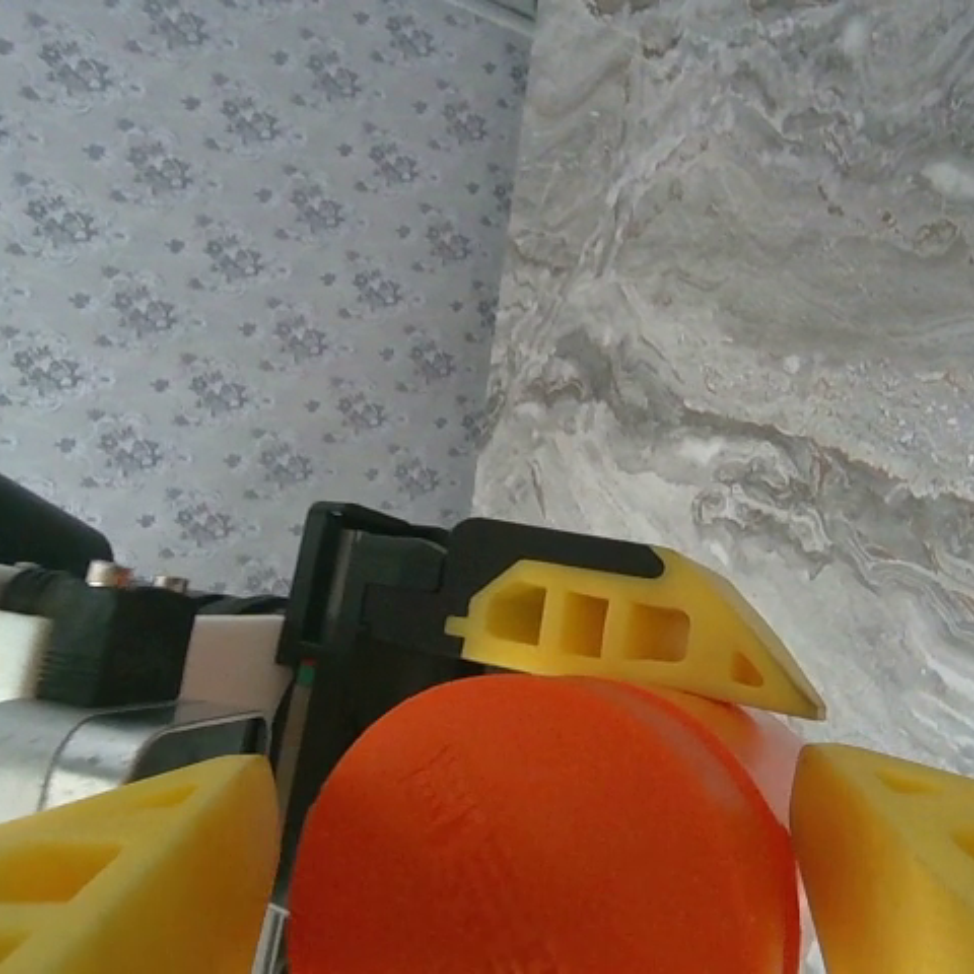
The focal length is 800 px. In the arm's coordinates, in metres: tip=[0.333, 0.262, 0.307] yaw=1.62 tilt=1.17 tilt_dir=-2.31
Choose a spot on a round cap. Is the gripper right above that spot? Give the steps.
Round cap: at (532, 830)
Spot straight below the gripper: (535, 787)
Gap right in the picture ≈ 0.012 m
Gap up in the picture ≈ -0.003 m
Picture right, in the arm's axes = (cos(yaw), sin(yaw)) = (cos(1.62), sin(1.62)) = (-0.049, 0.999)
Picture up, in the arm's axes = (-sin(yaw), cos(yaw)) = (-0.999, -0.049)
Move = gap right × picture right + gap up × picture up = 0.012 × (-0.049, 0.999) + (-0.003) × (-0.999, -0.049) = (0.002, 0.012) m
Target = tip + move = (0.333, 0.262) + (0.002, 0.012) = (0.335, 0.274) m
Length of the move = √(0.002² + 0.012²) = 0.012 m
Lined up (within 0.02 m)? 0.012 < 0.02, so yes
